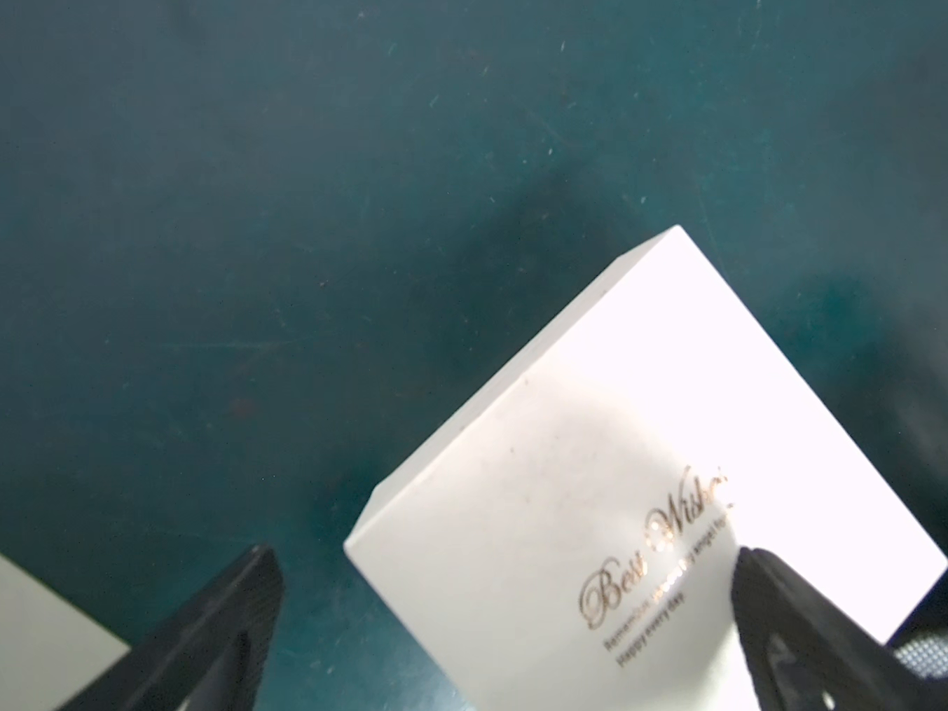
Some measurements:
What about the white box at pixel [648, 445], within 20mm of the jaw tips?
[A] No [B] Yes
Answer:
A
